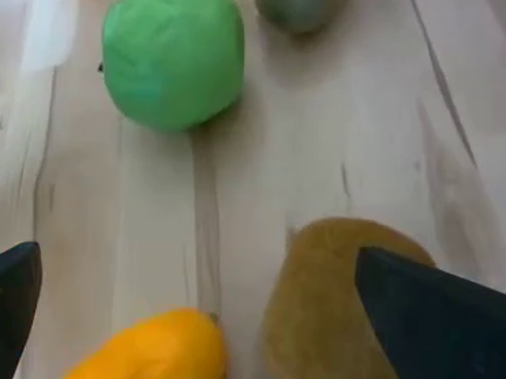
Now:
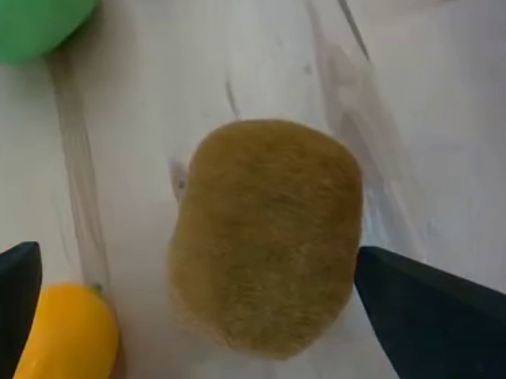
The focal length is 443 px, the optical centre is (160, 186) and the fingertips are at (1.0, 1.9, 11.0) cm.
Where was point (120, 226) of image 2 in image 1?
[235, 271]
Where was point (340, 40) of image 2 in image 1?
[449, 144]
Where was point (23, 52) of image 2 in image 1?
[180, 122]
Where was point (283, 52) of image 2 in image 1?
[394, 149]
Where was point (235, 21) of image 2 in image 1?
[354, 119]
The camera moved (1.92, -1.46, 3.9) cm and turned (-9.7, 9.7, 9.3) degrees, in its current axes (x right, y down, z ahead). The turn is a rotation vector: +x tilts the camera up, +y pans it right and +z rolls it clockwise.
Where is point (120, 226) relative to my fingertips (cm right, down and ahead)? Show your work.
In image 1: (235, 271)
Lens distortion: small
With the camera's turn undone = (235, 271) rotated by (9.7, -9.7, -9.3) degrees = (165, 188)
Disparity in x = 165 − 120 = 45 px
Pixels from centre = 165 − 160 = 5 px
Depth = (focal length × move right − pixels from centre × move ahead) ÷ disparity = (443 × 1.92 − 5 × 3.9) ÷ 45 = (850.56 − 19.5) ÷ 45 = 831.06 ÷ 45 = 18.5 cm
Right of the camera = (x − centre x) × depth ÷ focal length = (120 − 160) × 18.5 ÷ 443 = -1.7 cm
Down from the camera = (y − centre y) × depth ÷ focal length = (226 − 186) × 18.5 ÷ 443 = 1.7 cm
Offset = (right, down, depth) − fingertips = (-1.7, 1.7, 18.5) − (1.0, 1.9, 11.0) = (-2.7, -0.2, 7.5) cm
Would the fingertips close on that exact spot? no
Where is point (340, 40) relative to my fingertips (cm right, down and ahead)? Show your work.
In image 1: (449, 144)
Lens distortion: small
With the camera's turn undone = (449, 144) rotated by (9.7, -9.7, -9.3) degrees = (345, 35)
Disparity in x = 345 − 340 = 5 px, too small to triangulate
Depth by eye ≈ 17.9 cm
Right of the camera = (x − centre x) × depth ÷ focal length = (340 − 160) × 17.9 ÷ 443 = 7.3 cm
Down from the camera = (y − centre y) × depth ÷ focal length = (40 − 186) × 17.9 ÷ 443 = -5.9 cm
Offset = (right, down, depth) − fingertips = (7.3, -5.9, 17.9) − (1.0, 1.9, 11.0) = (6.3, -7.8, 6.9) cm
Would the fingertips close on that exact spot? no
